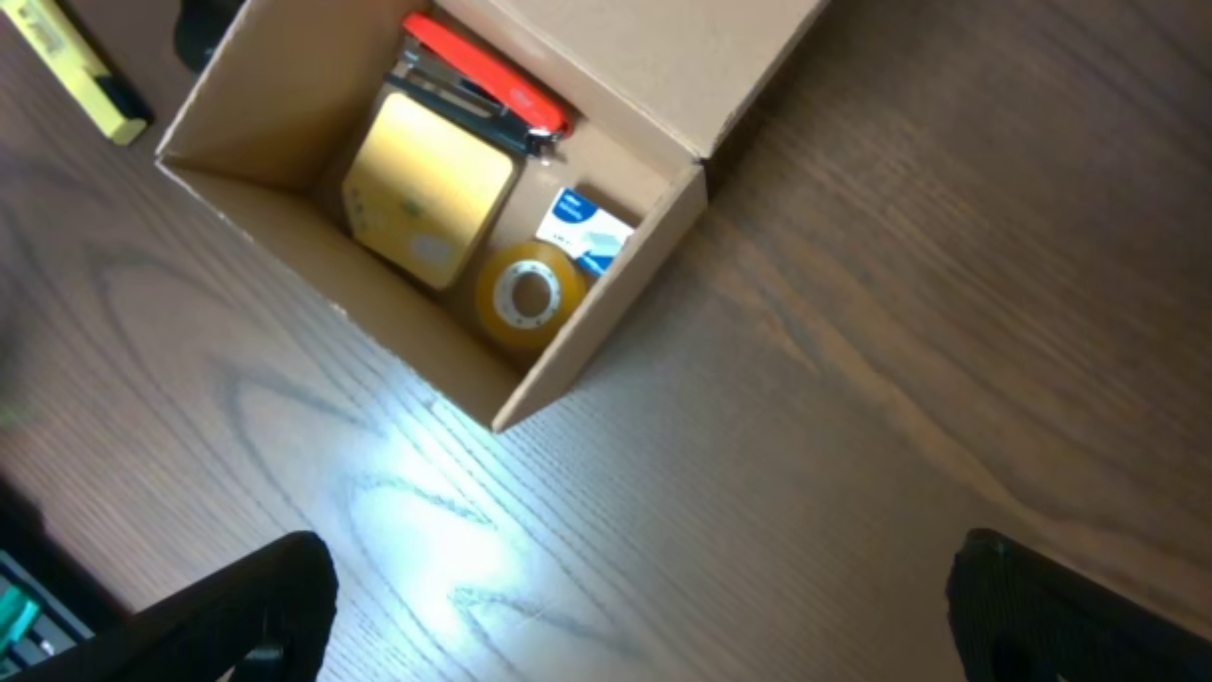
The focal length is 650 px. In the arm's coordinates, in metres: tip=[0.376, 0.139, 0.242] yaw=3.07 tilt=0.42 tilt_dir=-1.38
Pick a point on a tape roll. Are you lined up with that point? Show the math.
Tape roll: pixel (539, 262)
Going straight down, the gripper lands at: (690, 401)
Error right in the picture ≈ -0.078 m
Error up in the picture ≈ 0.074 m
Picture right, in the arm's axes = (cos(yaw), sin(yaw)) = (cos(3.07), sin(3.07)) = (-0.997, 0.072)
Picture up, in the arm's axes = (-sin(yaw), cos(yaw)) = (-0.072, -0.997)
Move = error right × picture right + error up × picture up = -0.078 × (-0.997, 0.072) + 0.074 × (-0.072, -0.997) = (0.072, -0.079) m
Goal = tip + move = (0.376, 0.139) + (0.072, -0.079) = (0.448, 0.060) m
Distance to move = √(0.072² + (-0.079)²) = 0.107 m
Lined up (within 0.02 m)? 0.107 ≥ 0.02, so no
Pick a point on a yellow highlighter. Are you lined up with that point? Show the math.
Yellow highlighter: pixel (104, 96)
Going straight down, the gripper lands at: (690, 401)
Error right in the picture ≈ -0.334 m
Error up in the picture ≈ 0.171 m
Picture right, in the arm's axes = (cos(yaw), sin(yaw)) = (cos(3.07), sin(3.07)) = (-0.997, 0.072)
Picture up, in the arm's axes = (-sin(yaw), cos(yaw)) = (-0.072, -0.997)
Move = error right × picture right + error up × picture up = -0.334 × (-0.997, 0.072) + 0.171 × (-0.072, -0.997) = (0.321, -0.195) m
Goal = tip + move = (0.376, 0.139) + (0.321, -0.195) = (0.697, -0.056) m
Distance to move = √(0.321² + (-0.195)²) = 0.376 m
Lined up (within 0.02 m)? 0.376 ≥ 0.02, so no
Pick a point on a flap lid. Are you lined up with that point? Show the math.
Flap lid: pixel (684, 48)
Going straight down, the gripper lands at: (690, 401)
Error right in the picture ≈ 0.001 m
Error up in the picture ≈ 0.140 m
Picture right, in the arm's axes = (cos(yaw), sin(yaw)) = (cos(3.07), sin(3.07)) = (-0.997, 0.072)
Picture up, in the arm's axes = (-sin(yaw), cos(yaw)) = (-0.072, -0.997)
Move = error right × picture right + error up × picture up = 0.001 × (-0.997, 0.072) + 0.140 × (-0.072, -0.997) = (-0.011, -0.140) m
Goal = tip + move = (0.376, 0.139) + (-0.011, -0.140) = (0.365, -0.001) m
Distance to move = √((-0.011)² + (-0.140)²) = 0.140 m
Lined up (within 0.02 m)? 0.140 ≥ 0.02, so no
